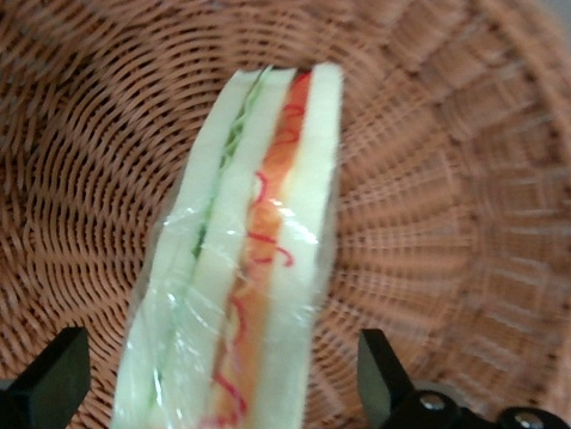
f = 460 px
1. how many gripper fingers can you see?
Two gripper fingers are visible.
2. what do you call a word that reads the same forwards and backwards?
It's called a palindrome.
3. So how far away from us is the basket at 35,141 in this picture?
21.1 centimetres
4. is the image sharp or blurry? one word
Blurry
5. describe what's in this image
A plastic-wrapped sandwich with green and orange-red fillings sits in a brown woven basket, with two black gripper fingers at the bottom of the frame.
